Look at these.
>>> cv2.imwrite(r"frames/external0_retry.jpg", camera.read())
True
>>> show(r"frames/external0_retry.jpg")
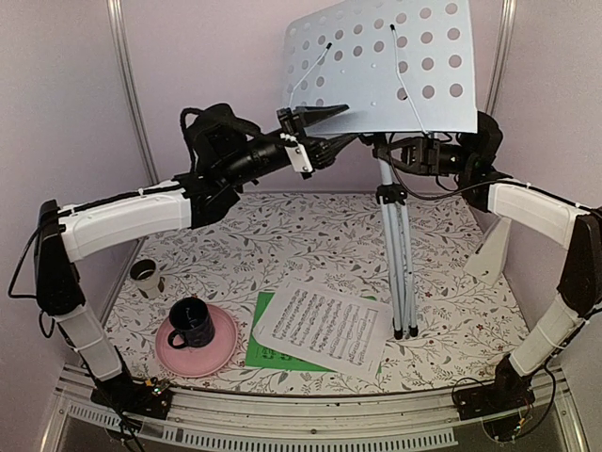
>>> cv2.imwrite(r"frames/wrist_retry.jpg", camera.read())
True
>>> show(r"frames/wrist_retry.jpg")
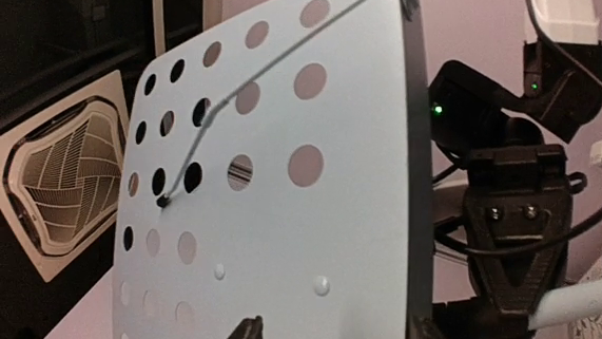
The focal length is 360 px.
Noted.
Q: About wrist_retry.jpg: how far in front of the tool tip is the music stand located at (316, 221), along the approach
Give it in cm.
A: 5.5 cm
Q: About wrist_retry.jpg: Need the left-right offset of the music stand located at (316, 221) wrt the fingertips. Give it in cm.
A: Left by 0.8 cm
